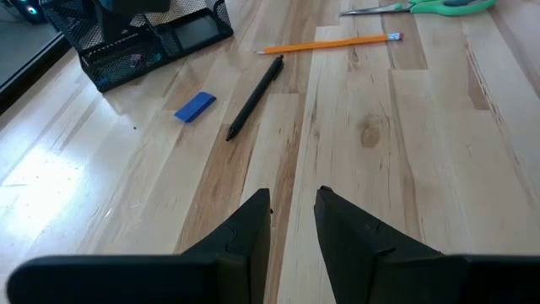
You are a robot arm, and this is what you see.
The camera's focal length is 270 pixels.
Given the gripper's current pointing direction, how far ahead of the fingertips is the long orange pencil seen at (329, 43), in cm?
The long orange pencil seen at (329, 43): 27.8 cm.
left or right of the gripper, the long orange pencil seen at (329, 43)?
Right.
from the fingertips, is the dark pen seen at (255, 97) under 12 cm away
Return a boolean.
false
